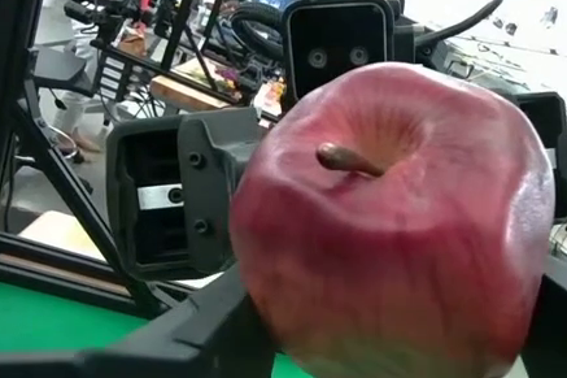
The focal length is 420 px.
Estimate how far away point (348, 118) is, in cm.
8.3
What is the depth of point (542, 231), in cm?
7.6
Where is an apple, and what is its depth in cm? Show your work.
Position in the image: (391, 216)
Edge pixels: (241, 183), (539, 285)
Size in the image = √((539 − 241)² + (285 − 183)²) = 315 px
Physical size ≈ 5.7 cm
Depth = focal length × physical size / size in the image = 420 × 5.7 / 315 = 7.6 cm
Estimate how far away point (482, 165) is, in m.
0.072
